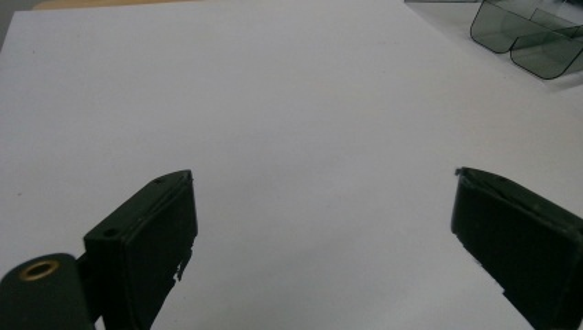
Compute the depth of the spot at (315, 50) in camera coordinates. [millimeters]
324 millimeters
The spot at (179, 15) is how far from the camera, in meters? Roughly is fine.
0.36 meters
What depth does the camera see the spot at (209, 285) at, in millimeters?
148 millimeters
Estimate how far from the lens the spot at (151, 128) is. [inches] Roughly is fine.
9 inches
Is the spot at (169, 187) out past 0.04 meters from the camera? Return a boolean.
true
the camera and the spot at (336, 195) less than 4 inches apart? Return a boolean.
false
